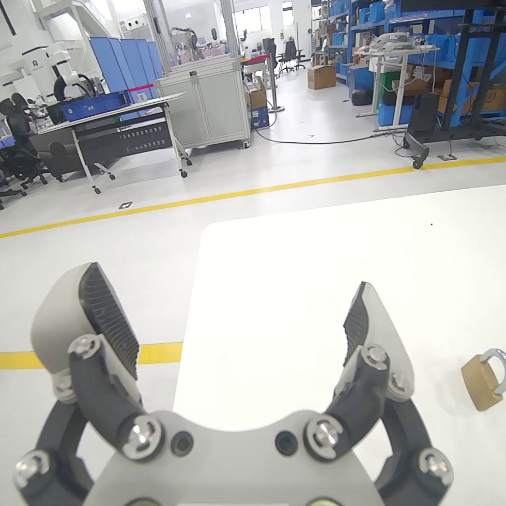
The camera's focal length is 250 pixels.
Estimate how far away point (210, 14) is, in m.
2.53
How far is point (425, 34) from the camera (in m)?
2.46
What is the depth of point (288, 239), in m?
0.44
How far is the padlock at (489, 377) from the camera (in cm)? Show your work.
Real span ≈ 4.3 cm
Endpoints: (478, 354), (501, 400)
Span in the image = √((501 − 478)² + (400 − 354)²) = 51 px
Distance = focal length × real span / span in the image = 250 × 4.3 / 51 = 21.1 cm
